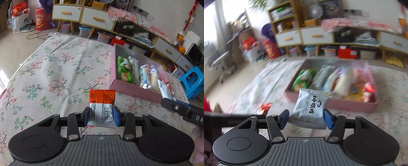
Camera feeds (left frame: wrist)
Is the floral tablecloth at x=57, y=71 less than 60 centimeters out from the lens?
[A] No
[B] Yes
[B]
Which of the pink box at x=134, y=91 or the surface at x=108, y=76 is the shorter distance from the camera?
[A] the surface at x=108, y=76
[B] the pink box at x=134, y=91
[B]
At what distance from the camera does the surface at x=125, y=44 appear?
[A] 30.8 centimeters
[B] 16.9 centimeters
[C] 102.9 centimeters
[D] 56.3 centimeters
[C]
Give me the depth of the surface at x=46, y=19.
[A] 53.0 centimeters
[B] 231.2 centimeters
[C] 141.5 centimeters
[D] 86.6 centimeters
[D]
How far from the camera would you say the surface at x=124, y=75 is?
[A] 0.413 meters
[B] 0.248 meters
[B]
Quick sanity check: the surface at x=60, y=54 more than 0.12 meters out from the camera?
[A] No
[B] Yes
[B]
